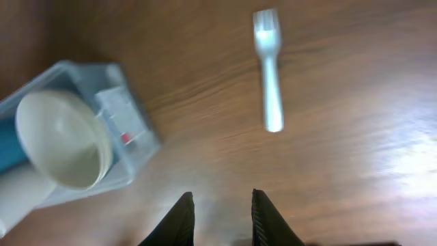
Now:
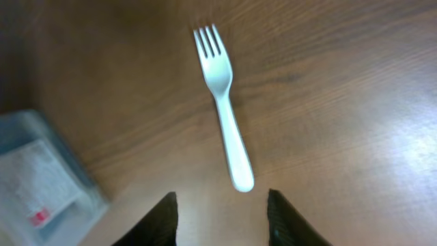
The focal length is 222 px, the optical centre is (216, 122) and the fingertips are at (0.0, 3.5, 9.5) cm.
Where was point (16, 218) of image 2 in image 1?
[113, 134]
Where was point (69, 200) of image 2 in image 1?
[139, 134]
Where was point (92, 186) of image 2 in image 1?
[150, 129]
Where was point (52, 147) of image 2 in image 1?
[128, 93]
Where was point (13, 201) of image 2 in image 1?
[111, 123]
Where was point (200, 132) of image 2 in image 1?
[246, 87]
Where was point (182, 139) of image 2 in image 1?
[231, 92]
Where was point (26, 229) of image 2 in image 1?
[119, 143]
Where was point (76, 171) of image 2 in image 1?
[142, 115]
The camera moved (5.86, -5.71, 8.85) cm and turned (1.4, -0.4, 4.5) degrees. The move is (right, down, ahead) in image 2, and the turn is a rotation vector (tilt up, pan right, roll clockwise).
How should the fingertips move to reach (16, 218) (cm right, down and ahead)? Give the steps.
Same point in image 1: (113, 134)
Lens distortion: small
Corrected for the turn = (113, 134) rotated by (-1.4, 0.4, -4.5) degrees = (116, 147)
Shift in x = 116 − 16 = 100 px
Pixels from centre = 116 − 216 = -100 px
Depth = (focal length × move right − pixels from centre × move ahead) / shift = (222 × 5.86 − (-100) × 8.85) / 100 = (1300.92 − (-885)) / 100 = 2185.92 / 100 = 21.9 cm
Right of the camera ≈ -20.0 cm
Down from the camera ≈ 9.5 cm
From the fingertips = (right, down, depth) − fingertips = (-20.0, 9.5, 21.9) − (0.0, 3.5, 9.5) = (-20.0, 6.0, 12.4) cm
Between the fingers? no
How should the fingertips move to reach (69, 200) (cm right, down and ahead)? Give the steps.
Same point in image 1: (139, 134)
Lens distortion: small
Corrected for the turn = (139, 134) rotated by (-1.4, 0.4, -4.5) degrees = (142, 145)
Shift in x = 142 − 69 = 73 px
Pixels from centre = 142 − 216 = -74 px
Depth = (focal length × move right − pixels from centre × move ahead) / shift = (222 × 5.86 − (-74) × 8.85) / 73 = (1300.92 − (-654.9)) / 73 = 1955.82 / 73 = 26.8 cm
Right of the camera ≈ -18.0 cm
Down from the camera ≈ 9.6 cm
From the fingertips = (right, down, depth) − fingertips = (-18.0, 9.6, 26.8) − (0.0, 3.5, 9.5) = (-18.0, 6.1, 17.3) cm
Between the fingers? no
